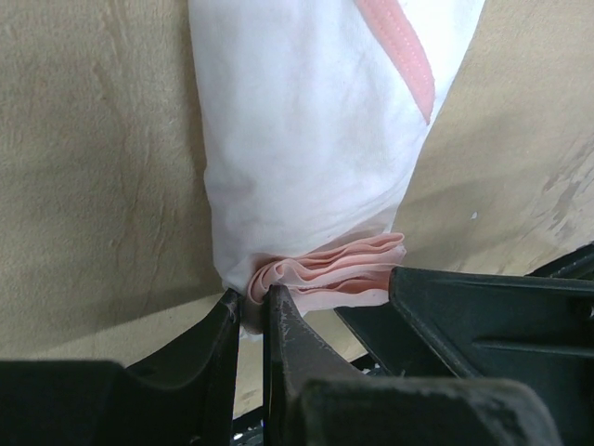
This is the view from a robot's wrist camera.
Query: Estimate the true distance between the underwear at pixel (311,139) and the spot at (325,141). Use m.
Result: 0.005 metres.
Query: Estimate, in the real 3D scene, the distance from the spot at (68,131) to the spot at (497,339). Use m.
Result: 0.148 metres.
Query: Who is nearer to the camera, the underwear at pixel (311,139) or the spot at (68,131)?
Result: The spot at (68,131).
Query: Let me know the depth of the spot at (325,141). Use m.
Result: 0.120 metres.
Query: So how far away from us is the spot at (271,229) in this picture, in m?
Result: 0.128 metres.
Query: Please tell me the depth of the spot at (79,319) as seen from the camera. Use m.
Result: 0.123 metres.
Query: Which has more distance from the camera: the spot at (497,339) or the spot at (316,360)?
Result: The spot at (497,339).
